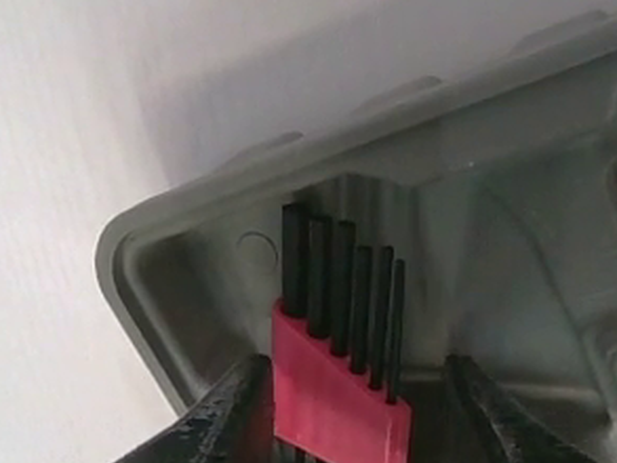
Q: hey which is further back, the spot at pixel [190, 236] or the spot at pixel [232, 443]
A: The spot at pixel [190, 236].
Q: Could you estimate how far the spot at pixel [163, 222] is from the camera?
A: 5.4 inches.
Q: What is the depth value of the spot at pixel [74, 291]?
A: 7.3 inches.
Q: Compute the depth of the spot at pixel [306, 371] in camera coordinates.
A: 5.6 inches.
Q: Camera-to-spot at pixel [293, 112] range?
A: 5.7 inches.
